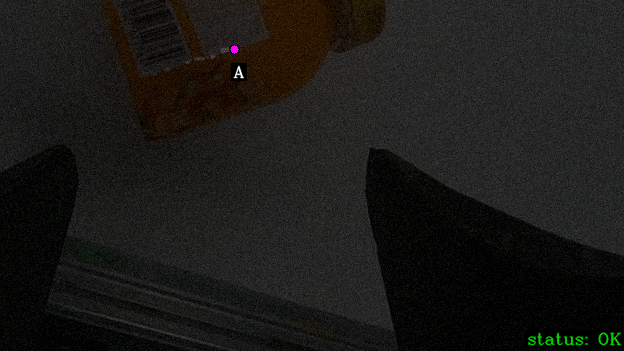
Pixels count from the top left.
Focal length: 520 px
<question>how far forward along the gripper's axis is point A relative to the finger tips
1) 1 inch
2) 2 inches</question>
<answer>2) 2 inches</answer>
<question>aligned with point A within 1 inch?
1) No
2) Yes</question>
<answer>2) Yes</answer>
